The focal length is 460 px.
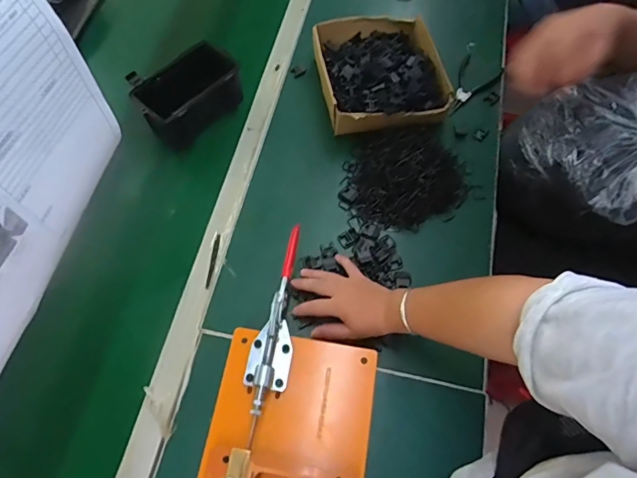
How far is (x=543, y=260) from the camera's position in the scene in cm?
82.9

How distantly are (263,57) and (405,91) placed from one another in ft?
0.98

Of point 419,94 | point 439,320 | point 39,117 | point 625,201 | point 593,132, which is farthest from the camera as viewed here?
point 419,94

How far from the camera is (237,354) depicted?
564mm

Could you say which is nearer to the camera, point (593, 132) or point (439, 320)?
point (439, 320)

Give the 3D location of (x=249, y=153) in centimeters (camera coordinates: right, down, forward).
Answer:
(-11.6, -14.4, 77.2)

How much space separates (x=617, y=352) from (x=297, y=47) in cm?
75.9

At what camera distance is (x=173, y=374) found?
2.049 feet

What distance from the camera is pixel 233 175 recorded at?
0.76 metres

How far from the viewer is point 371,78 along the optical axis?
761mm

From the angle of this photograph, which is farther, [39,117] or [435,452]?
[435,452]

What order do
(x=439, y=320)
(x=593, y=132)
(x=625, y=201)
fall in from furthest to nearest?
(x=593, y=132), (x=625, y=201), (x=439, y=320)

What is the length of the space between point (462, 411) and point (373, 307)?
0.627 feet

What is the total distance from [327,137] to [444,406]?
0.46 meters

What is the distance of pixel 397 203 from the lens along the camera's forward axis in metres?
0.71

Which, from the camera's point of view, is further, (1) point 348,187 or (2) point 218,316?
(1) point 348,187

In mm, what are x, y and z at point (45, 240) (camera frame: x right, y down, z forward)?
(-208, 1, 350)

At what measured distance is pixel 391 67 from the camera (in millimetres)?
770

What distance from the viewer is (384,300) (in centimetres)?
60.5

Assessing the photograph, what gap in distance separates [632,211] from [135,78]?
0.76 m

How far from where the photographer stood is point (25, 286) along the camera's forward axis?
0.34 meters

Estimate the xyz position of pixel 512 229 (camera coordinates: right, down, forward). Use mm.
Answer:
(353, -16, 838)

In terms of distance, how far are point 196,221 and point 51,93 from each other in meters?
0.43
